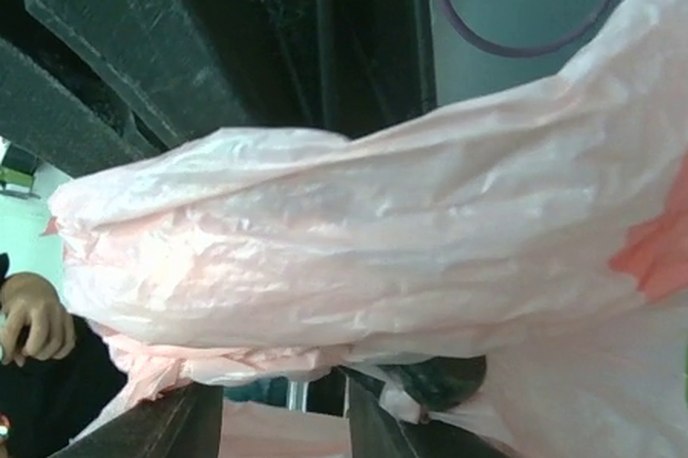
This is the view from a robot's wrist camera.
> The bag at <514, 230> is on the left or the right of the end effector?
right
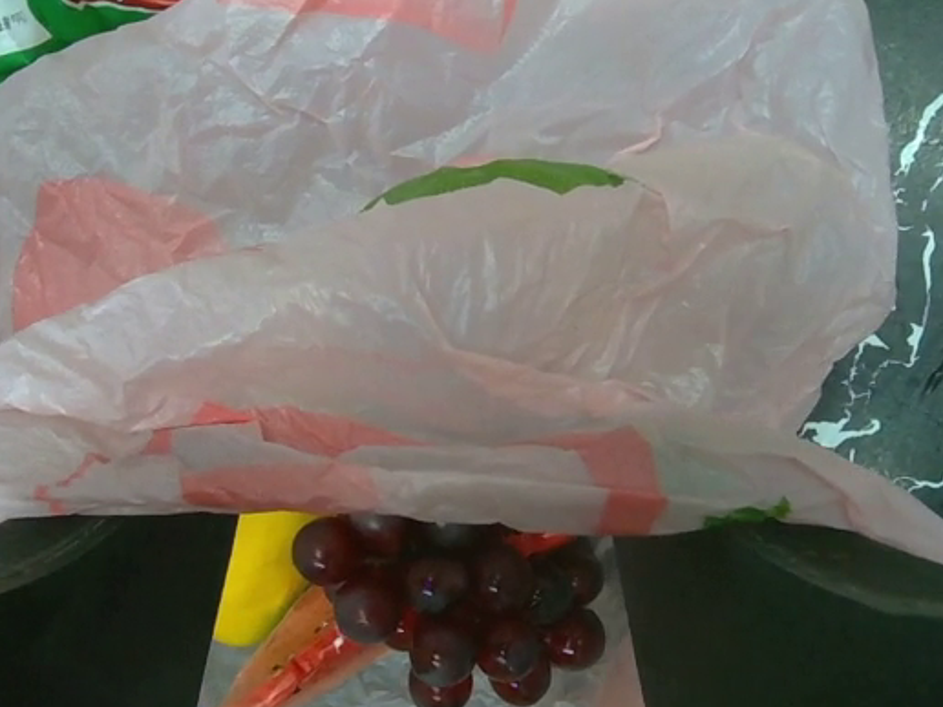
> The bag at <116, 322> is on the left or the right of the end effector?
left
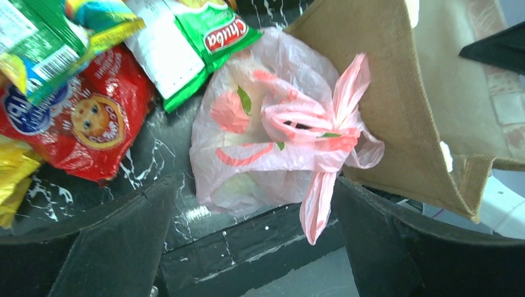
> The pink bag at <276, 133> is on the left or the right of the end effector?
right
